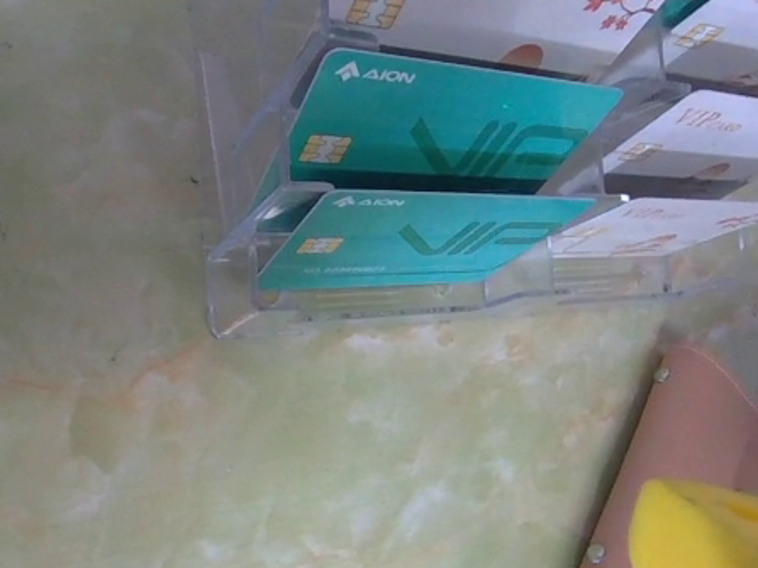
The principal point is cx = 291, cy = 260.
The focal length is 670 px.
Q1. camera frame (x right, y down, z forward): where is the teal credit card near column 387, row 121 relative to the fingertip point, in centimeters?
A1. [2.0, -6.1, 5.4]

